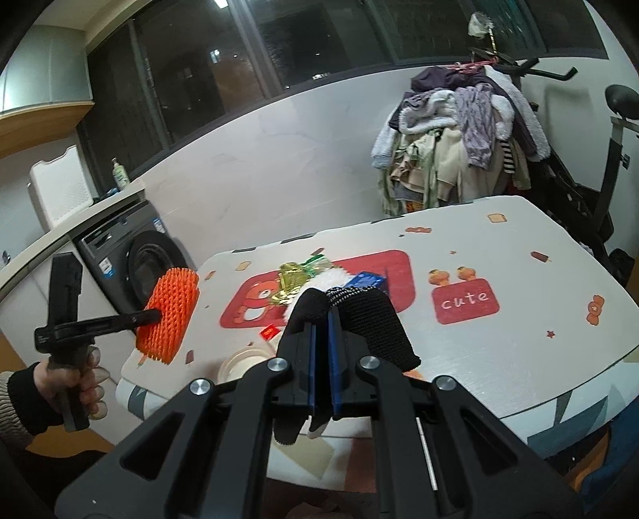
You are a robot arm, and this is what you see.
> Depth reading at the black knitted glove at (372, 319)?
5.1 inches
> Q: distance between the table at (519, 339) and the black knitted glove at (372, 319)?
9.2 inches
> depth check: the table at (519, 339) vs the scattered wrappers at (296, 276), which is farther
the scattered wrappers
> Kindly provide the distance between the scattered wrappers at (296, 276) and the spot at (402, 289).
7.7 inches
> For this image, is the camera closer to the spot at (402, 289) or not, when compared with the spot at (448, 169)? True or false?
true
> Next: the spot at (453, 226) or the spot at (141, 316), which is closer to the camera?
the spot at (141, 316)
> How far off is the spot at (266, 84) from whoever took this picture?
43.8 inches
